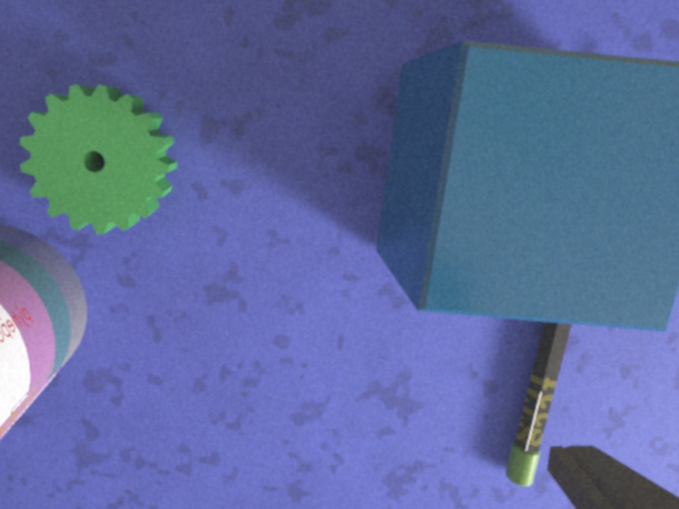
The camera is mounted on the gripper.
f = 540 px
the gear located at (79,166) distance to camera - 15.4 centimeters
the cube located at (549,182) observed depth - 12.3 centimeters
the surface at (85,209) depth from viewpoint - 15.7 centimeters
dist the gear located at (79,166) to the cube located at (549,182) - 12.7 centimeters
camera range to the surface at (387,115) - 17.4 centimeters
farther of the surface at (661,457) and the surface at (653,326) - The surface at (661,457)
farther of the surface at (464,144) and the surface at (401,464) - The surface at (401,464)
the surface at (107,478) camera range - 19.7 centimeters
